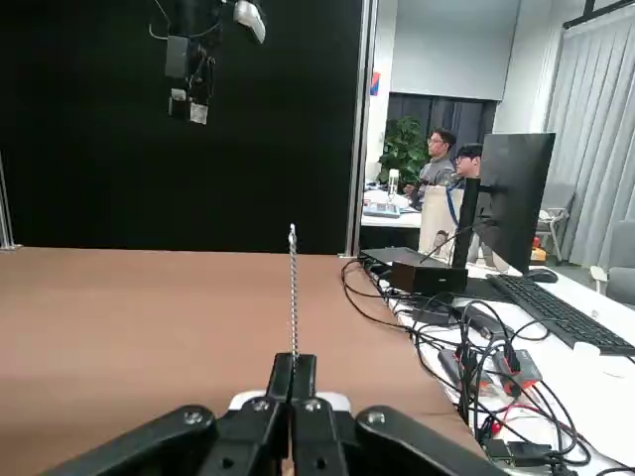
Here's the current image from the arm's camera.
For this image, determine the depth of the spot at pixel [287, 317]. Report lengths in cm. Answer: 87.2
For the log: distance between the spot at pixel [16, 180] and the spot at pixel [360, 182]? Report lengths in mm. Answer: 1102
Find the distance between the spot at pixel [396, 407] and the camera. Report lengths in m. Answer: 0.597
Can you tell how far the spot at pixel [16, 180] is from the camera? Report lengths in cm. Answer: 120.1
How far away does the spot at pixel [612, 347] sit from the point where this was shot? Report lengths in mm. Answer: 797
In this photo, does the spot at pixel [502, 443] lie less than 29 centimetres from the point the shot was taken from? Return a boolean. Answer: false
